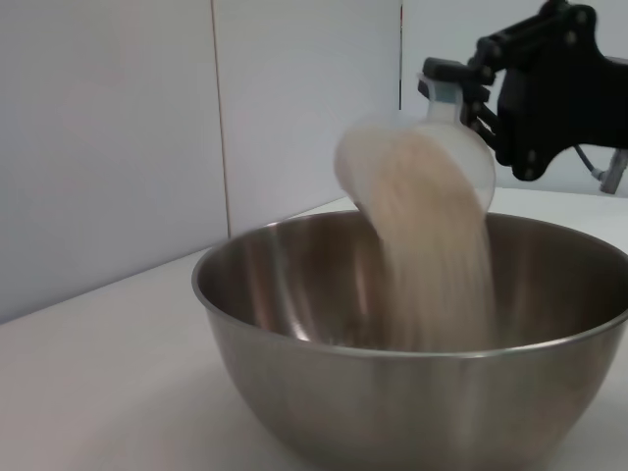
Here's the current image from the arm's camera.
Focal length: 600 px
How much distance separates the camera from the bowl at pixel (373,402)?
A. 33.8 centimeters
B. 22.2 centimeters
B.
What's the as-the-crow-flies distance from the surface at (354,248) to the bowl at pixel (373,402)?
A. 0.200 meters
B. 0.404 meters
A.
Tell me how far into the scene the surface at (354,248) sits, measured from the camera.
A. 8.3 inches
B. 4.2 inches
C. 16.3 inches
C.
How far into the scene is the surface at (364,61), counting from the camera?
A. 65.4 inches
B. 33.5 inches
B.
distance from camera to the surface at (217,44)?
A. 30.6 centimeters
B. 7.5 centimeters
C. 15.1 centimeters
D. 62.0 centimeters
D.
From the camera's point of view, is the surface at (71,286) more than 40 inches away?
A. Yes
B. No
B.
